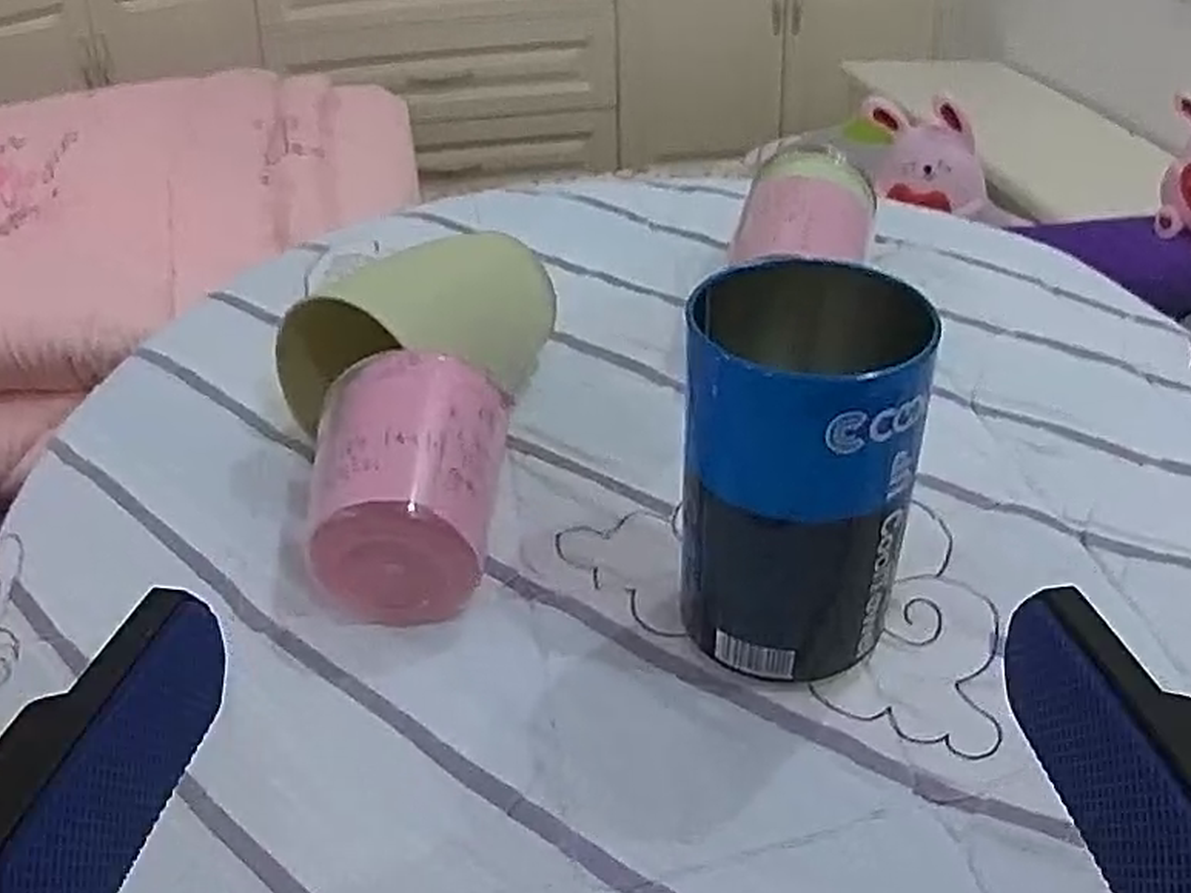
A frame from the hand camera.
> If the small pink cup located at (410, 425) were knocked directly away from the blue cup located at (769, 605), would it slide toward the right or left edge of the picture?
left
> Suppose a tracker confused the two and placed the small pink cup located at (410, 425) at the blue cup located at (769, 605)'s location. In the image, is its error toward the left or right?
right
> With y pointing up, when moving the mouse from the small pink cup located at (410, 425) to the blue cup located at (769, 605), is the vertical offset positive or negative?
negative
